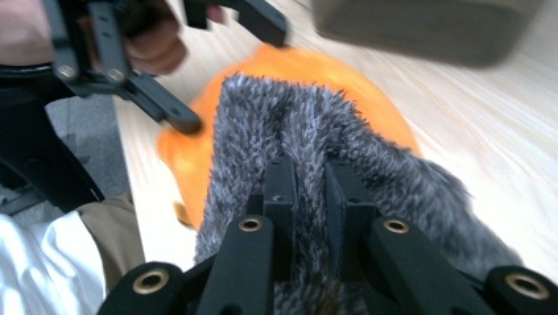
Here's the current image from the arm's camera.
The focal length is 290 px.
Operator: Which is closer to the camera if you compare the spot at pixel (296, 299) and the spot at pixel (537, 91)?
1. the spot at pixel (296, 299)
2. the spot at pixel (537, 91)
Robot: 1. the spot at pixel (296, 299)
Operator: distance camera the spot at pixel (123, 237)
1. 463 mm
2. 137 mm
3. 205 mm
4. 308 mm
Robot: 4. 308 mm
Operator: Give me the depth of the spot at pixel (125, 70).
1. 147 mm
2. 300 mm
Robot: 1. 147 mm
